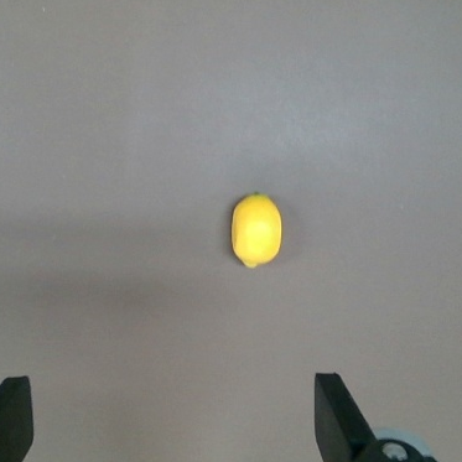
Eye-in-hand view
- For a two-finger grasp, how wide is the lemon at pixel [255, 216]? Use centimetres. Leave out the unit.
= 5.8
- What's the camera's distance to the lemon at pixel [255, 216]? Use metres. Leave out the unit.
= 0.573
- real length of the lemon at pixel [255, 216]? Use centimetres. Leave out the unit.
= 8.8
